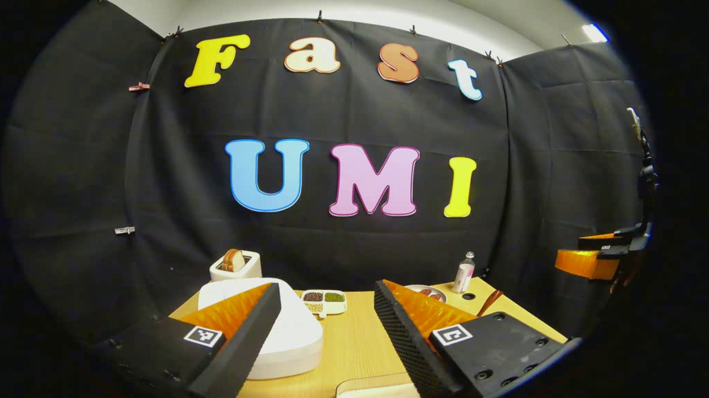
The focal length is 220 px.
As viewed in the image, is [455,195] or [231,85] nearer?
[231,85]

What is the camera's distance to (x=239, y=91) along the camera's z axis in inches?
26.94

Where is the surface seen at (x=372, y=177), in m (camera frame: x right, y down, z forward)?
(0.067, -0.090, 0.820)

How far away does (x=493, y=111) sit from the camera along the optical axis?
0.889 m

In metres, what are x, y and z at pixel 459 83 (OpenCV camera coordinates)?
(0.529, -0.604, 0.832)

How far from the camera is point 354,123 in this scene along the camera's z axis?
2.581ft

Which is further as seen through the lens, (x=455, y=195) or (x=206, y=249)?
(x=455, y=195)

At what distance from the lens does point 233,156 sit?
71.7 cm

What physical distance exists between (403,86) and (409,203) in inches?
21.66

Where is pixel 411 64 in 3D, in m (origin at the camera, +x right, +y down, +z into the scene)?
(0.285, -0.673, 0.793)

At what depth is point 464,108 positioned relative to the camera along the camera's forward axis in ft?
2.805

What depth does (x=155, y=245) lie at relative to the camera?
0.654 m

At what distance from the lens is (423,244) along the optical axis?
34.79 inches

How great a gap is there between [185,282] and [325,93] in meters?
1.125

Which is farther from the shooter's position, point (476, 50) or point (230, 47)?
point (476, 50)

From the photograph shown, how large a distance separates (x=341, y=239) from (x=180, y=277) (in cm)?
77.3

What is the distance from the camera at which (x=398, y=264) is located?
34.50 inches

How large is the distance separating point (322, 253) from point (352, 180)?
1.103 ft

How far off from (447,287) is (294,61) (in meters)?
1.245

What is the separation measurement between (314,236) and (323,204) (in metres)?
0.141

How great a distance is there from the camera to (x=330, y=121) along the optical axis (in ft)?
2.530
